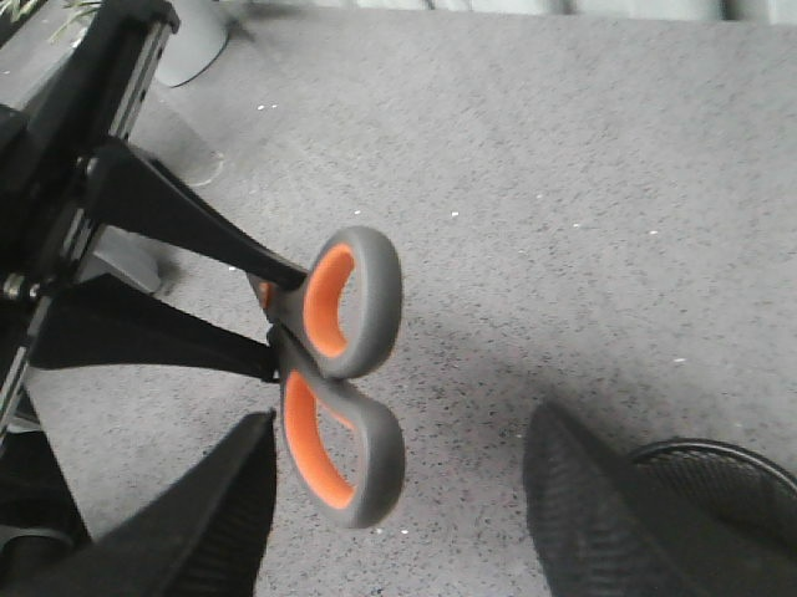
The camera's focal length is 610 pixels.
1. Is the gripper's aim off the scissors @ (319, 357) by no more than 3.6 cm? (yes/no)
Yes
